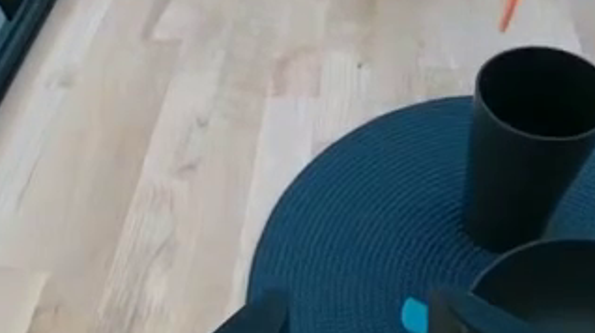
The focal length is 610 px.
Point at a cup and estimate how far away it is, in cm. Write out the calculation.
Pixel: (545, 92)
Edges: (464, 229), (569, 54)
Size in pixels = sqrt((569 - 464)^2 + (229 - 54)^2) = 204 px
True size ≈ 13.7 cm
Distance = focal length * true size / size in pixels = 610 * 13.7 / 204 = 41.0 cm
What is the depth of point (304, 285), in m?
0.43
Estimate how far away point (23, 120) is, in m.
0.56
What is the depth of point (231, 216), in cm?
47.5
